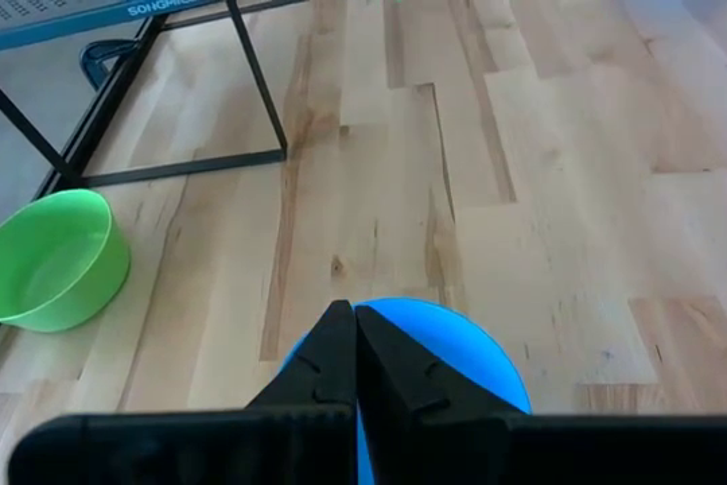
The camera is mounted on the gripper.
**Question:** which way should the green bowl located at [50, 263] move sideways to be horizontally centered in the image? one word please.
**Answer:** right

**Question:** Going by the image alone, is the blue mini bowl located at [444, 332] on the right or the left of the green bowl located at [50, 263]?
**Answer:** right

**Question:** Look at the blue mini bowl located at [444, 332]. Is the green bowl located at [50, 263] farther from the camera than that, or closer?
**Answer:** farther

